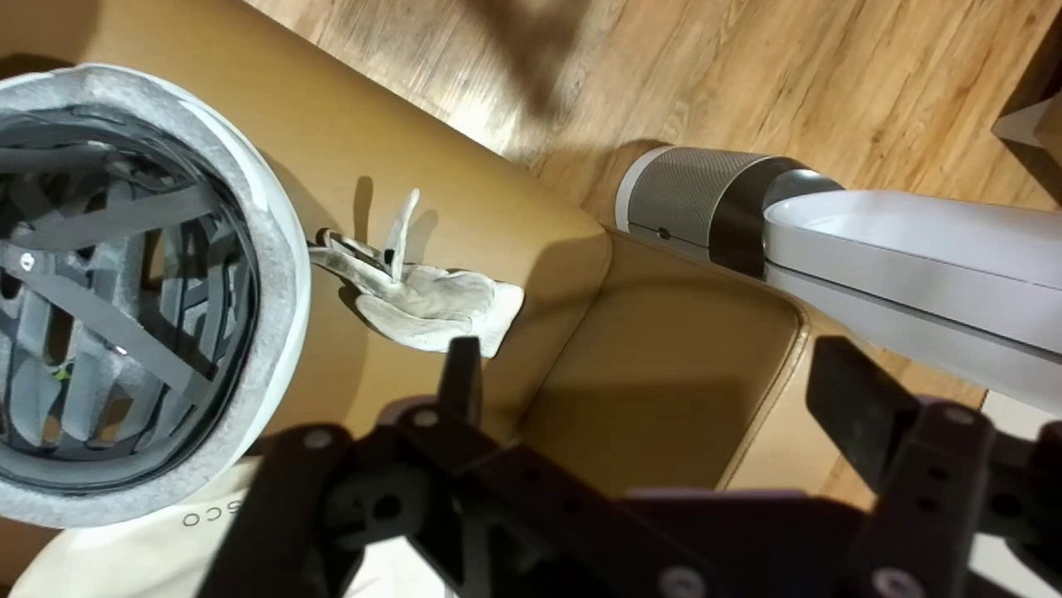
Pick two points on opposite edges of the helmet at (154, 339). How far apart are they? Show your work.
Actual size ≈ 25.6 cm
Opposite edges: (154, 77), (154, 510)
Size in pixels = 510 − 77 = 433 px
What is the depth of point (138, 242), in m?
0.417
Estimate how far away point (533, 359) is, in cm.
61.6
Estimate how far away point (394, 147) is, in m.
0.516
